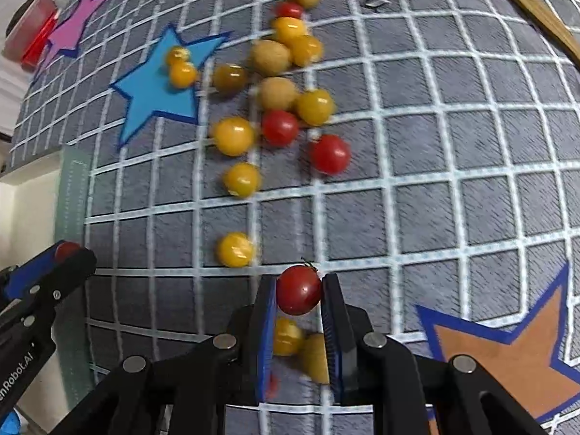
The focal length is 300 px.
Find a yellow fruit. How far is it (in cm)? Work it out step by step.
Position in the image: (235, 249)
Edge pixels: (217, 250), (254, 250)
Apparent span = 254 - 217 = 37 px
Actual span: about 2.0 cm
Distance = focal length * actual span / apparent span = 300 * 2.0 / 37 = 16.2 cm
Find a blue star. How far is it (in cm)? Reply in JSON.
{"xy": [147, 87], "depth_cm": 21.7}
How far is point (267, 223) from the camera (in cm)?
16.9
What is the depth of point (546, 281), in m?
0.125
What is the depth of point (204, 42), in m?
0.211
